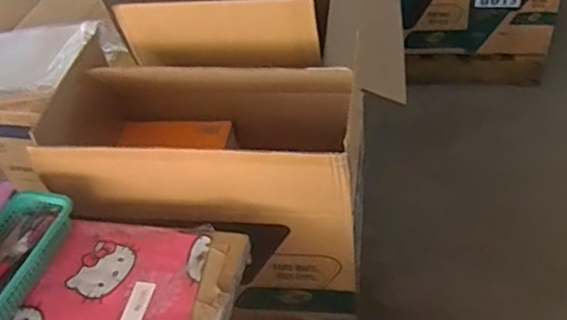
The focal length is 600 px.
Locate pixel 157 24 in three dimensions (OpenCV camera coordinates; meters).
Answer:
(-0.212, -0.228, 1.014)

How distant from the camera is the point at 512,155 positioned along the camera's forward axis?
1.78 metres

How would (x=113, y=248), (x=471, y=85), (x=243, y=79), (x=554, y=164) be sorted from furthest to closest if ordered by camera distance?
(x=471, y=85) > (x=554, y=164) > (x=243, y=79) > (x=113, y=248)

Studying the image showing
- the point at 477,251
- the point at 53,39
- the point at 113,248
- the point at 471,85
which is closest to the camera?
the point at 113,248

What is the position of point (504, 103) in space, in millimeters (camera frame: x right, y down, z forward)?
(721, -185, 1928)

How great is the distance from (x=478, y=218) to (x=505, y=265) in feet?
0.51

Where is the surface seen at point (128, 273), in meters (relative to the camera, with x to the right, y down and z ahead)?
(-0.191, 0.140, 0.745)

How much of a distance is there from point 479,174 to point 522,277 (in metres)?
0.35

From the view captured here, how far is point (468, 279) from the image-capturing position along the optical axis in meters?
1.50

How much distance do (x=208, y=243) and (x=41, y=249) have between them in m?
0.20

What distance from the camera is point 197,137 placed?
3.574 ft

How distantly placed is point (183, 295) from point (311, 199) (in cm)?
21.1

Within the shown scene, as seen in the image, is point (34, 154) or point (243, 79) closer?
point (34, 154)

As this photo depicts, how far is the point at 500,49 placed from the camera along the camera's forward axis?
1.90 metres

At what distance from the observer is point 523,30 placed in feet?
6.06

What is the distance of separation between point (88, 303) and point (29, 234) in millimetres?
117

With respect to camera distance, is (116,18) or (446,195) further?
(446,195)

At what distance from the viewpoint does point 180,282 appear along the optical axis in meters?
0.73

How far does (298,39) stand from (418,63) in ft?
3.47

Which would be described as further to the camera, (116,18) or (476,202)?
(476,202)

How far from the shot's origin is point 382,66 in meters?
1.11

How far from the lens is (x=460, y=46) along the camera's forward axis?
1923 mm

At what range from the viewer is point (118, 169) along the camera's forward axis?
832mm
